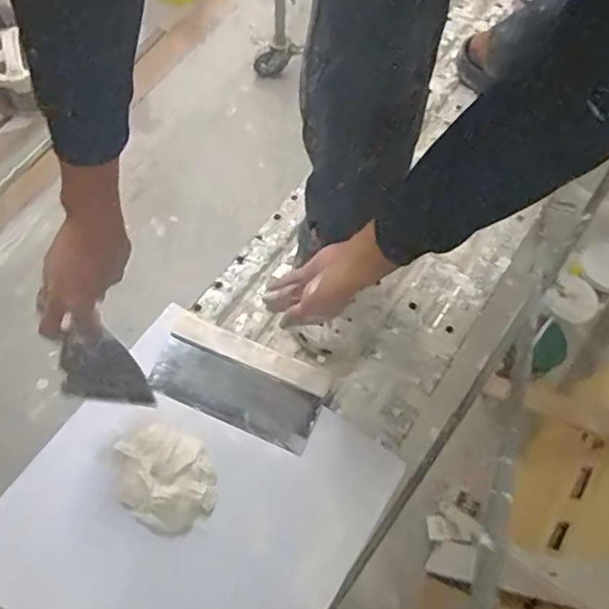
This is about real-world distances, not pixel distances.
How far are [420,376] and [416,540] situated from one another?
98.5 cm

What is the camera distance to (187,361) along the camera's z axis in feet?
2.654

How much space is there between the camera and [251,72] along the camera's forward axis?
225.6cm

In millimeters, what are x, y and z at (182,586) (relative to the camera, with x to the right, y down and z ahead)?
(-149, 341, 693)

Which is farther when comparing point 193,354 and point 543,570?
point 543,570

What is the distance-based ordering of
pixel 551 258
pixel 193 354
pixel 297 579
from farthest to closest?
pixel 551 258
pixel 193 354
pixel 297 579

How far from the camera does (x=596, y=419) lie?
1425mm

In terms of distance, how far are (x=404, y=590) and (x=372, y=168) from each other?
1.366 meters

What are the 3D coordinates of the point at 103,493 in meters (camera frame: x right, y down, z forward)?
(-0.267, 0.246, 0.739)

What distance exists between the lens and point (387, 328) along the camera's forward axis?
0.856 metres

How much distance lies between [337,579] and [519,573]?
33.15 inches

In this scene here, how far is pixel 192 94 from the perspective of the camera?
2129 mm

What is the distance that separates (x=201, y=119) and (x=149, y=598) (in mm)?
1851

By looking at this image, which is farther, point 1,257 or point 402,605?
point 1,257

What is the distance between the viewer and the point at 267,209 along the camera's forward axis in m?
2.233

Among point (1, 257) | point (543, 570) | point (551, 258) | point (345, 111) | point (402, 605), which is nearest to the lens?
point (345, 111)

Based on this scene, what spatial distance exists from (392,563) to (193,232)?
51.40 inches

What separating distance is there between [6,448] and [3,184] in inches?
36.15

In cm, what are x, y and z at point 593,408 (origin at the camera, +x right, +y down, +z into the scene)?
(75.9, 26.6, 146.1)

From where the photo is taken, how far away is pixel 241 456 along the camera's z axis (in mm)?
756

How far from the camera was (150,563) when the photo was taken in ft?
2.320

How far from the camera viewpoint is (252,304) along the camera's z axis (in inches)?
33.85

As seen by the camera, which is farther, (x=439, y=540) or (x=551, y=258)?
(x=439, y=540)
